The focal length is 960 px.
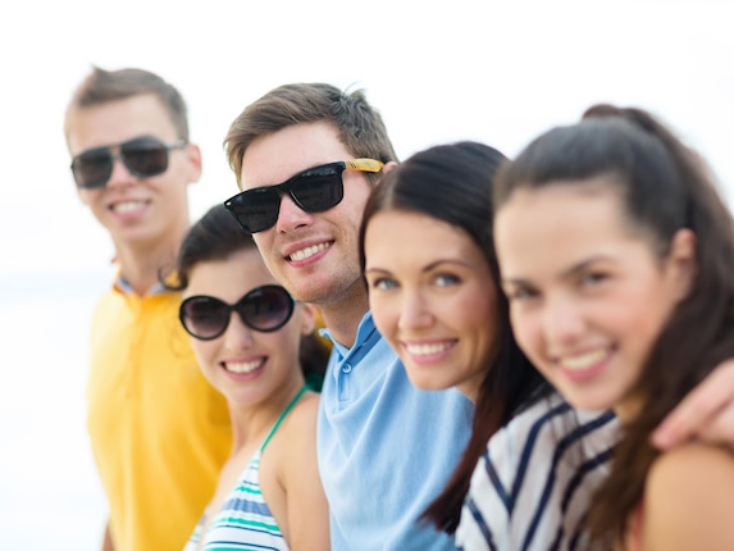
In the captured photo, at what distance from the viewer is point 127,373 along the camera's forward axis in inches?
154

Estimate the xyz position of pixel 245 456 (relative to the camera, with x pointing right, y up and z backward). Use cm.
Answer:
(-42, -63, -333)

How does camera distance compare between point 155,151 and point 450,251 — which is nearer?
point 450,251

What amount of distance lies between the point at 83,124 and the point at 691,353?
3350 millimetres

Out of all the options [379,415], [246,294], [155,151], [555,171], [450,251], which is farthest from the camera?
[155,151]

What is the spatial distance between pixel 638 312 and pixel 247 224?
163cm

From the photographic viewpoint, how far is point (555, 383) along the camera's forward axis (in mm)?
1760

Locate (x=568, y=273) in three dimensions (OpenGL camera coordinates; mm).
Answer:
(342, 3, -1636)

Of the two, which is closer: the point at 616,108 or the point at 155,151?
the point at 616,108

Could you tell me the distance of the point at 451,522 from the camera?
2209 mm

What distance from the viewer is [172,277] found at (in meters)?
4.03

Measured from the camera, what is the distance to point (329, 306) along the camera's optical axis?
3.05m

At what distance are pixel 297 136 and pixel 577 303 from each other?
1.55 metres

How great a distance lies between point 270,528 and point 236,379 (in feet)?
1.93

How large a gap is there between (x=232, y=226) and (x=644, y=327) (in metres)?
2.01

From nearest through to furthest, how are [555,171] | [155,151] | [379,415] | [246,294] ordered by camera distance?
[555,171]
[379,415]
[246,294]
[155,151]

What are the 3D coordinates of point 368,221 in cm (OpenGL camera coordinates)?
(0, 12, -219)

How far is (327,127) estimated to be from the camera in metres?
3.06

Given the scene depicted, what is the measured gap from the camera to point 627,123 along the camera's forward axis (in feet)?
5.85

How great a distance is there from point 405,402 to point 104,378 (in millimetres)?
1862

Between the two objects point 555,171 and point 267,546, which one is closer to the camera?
point 555,171

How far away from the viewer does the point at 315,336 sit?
3.63 m

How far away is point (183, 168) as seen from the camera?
448cm
